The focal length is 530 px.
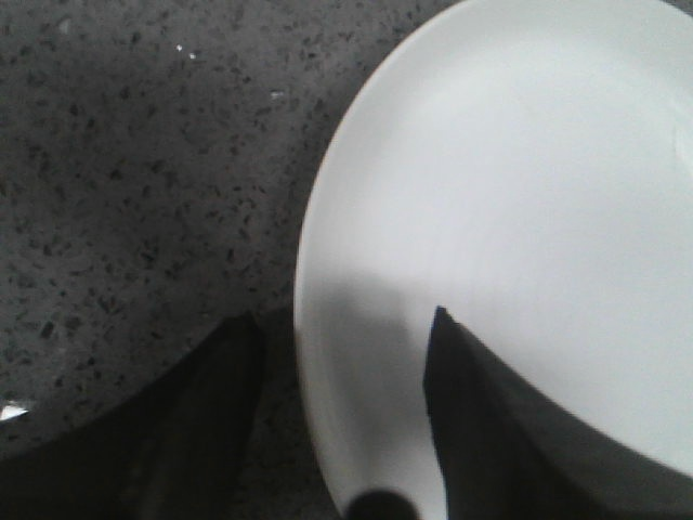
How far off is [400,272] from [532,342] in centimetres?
4.7

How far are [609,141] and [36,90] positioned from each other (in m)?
0.165

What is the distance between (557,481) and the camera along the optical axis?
0.215 feet

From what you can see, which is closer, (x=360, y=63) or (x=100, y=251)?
(x=100, y=251)

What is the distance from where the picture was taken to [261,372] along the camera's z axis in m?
0.128

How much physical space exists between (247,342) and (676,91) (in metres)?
0.157

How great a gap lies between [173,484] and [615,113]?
166 millimetres

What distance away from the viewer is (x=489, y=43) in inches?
5.97

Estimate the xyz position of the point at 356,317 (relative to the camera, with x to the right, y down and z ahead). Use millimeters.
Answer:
(2, 21, 139)

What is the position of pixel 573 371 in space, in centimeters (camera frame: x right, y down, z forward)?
(6.8, 4.1, 16.1)

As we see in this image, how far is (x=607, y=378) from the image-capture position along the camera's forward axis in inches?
6.50

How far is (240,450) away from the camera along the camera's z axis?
109mm

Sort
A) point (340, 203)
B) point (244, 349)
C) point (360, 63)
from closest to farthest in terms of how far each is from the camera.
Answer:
1. point (244, 349)
2. point (340, 203)
3. point (360, 63)

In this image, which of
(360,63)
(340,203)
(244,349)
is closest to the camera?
(244,349)

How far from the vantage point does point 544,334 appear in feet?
0.524

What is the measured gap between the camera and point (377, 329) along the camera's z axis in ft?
0.467

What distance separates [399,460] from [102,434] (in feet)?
0.286

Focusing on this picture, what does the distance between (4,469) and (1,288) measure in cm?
6.8

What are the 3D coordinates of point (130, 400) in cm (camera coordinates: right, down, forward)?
(-3.3, 2.5, 8.2)

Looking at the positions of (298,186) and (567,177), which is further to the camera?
(567,177)

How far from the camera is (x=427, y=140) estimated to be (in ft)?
0.491

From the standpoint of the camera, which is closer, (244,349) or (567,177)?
(244,349)

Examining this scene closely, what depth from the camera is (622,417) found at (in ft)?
0.541
